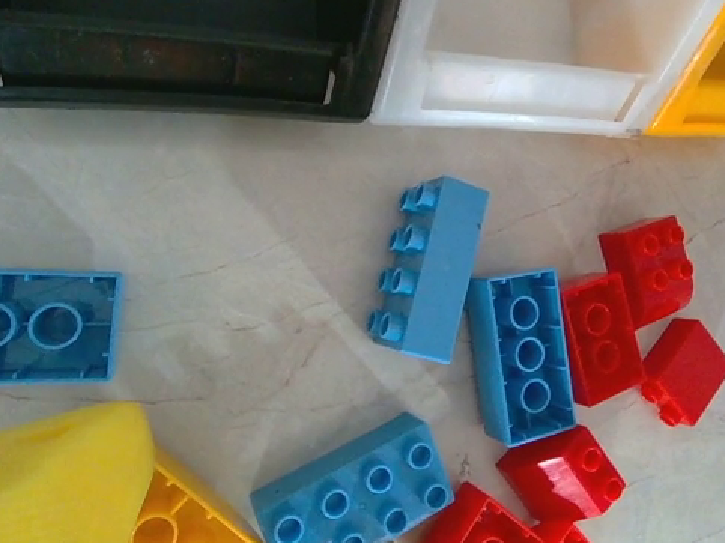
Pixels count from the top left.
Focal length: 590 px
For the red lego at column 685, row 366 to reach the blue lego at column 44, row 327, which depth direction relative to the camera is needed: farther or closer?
closer

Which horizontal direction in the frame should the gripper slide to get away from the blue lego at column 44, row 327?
right

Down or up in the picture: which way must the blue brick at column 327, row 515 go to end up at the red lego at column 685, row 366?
up

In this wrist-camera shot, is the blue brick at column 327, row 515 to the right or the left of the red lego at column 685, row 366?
left

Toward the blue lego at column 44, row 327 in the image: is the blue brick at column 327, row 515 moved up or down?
up

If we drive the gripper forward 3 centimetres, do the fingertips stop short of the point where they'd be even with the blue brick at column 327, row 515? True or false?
true

